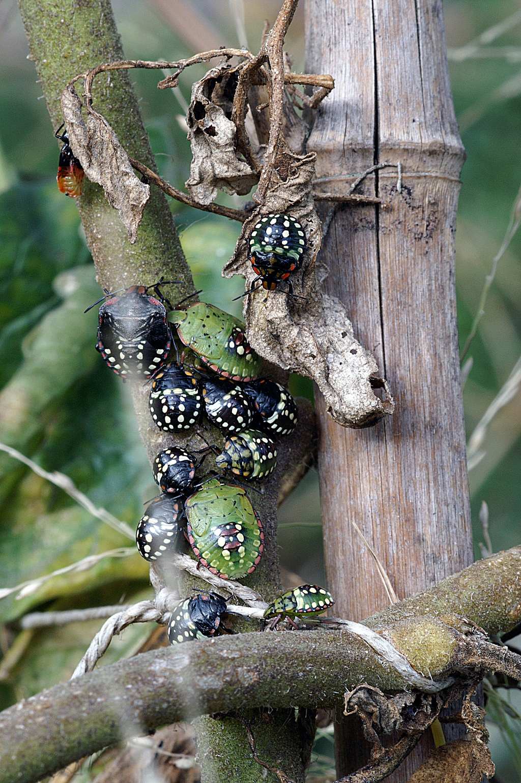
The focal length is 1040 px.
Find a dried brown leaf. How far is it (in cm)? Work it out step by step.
Position in the image: (312, 318)
Endpoints: (281, 144), (347, 426)
Span in the image = sqrt((347 - 281)**2 + (426 - 144)**2) = 290 px
Physical span ~ 3.3 cm
Depth = focal length * physical span / span in the image = 1040 * 3.3 / 290 = 11.8 cm
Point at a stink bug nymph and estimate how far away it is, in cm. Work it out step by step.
Position in the image: (224, 530)
Endpoints: (206, 482), (242, 576)
Span in the image = sqrt((242 - 206)**2 + (576 - 482)**2) = 101 px
Physical span ~ 1.1 cm
Depth = focal length * physical span / span in the image = 1040 * 1.1 / 101 = 11.3 cm
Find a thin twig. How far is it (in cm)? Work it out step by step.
Position in the image: (155, 66)
Endpoints: (69, 84), (251, 52)
Span in the image = sqrt((251 - 69)**2 + (84 - 52)**2) = 185 px
Physical span ~ 2.1 cm
Depth = focal length * physical span / span in the image = 1040 * 2.1 / 185 = 11.8 cm
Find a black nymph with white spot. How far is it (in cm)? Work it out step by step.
Position in the image: (134, 333)
Endpoints: (133, 285), (134, 375)
Span in the image = sqrt((134 - 133)**2 + (375 - 285)**2) = 90 px
Physical span ~ 1.1 cm
Depth = focal length * physical span / span in the image = 1040 * 1.1 / 90 = 12.7 cm
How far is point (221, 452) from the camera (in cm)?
12.4
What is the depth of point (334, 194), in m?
0.123
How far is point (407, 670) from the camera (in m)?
0.106
